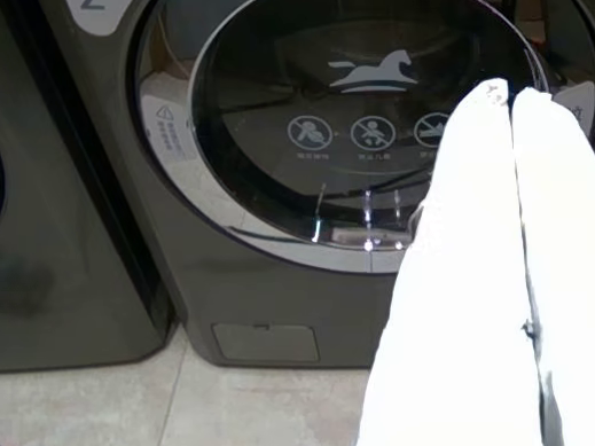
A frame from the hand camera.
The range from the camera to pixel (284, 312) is 117.8 cm.
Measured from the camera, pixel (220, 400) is 130.7 cm away.
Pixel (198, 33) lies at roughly 79.5 cm from the camera.
